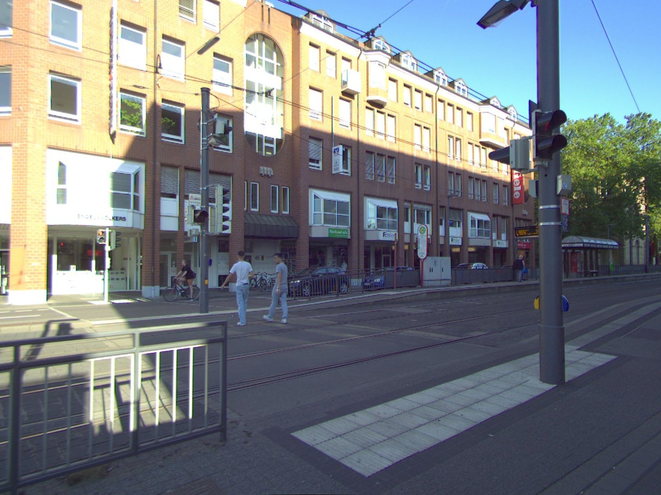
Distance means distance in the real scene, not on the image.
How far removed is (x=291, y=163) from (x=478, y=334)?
20.6 meters

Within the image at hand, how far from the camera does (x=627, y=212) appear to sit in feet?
163

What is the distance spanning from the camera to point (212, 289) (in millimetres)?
25645

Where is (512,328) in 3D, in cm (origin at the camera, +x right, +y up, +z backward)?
(395, -170, -901)

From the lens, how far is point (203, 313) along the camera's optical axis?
432 inches

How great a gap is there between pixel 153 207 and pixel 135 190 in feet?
3.83

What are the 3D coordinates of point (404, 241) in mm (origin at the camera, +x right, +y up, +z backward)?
(6955, 504, -38769)

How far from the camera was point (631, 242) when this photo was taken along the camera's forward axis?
65827 millimetres

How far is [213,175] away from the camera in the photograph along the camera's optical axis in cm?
2275

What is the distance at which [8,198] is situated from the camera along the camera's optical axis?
16.7m

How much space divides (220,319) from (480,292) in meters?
13.0

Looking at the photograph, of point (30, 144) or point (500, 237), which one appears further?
point (500, 237)

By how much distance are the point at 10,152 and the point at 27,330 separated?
12.3 meters

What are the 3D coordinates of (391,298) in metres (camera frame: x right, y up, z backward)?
(2.25, -1.82, -15.07)

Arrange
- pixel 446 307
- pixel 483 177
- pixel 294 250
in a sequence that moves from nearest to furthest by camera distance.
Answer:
1. pixel 446 307
2. pixel 294 250
3. pixel 483 177

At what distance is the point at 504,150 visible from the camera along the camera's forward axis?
531 cm

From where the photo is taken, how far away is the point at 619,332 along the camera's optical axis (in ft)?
26.3

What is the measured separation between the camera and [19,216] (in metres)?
16.6

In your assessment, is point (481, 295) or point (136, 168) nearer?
point (481, 295)

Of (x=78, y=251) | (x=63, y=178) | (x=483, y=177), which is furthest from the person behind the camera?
(x=483, y=177)

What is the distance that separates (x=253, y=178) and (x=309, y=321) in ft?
55.6

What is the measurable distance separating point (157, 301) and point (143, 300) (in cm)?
135

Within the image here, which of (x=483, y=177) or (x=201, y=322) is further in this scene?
(x=483, y=177)
